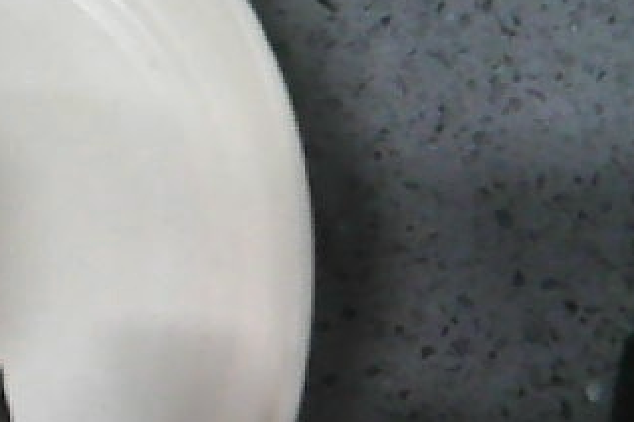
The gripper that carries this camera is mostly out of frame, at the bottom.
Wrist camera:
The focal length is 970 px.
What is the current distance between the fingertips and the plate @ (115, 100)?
Approx. 0.081 m.
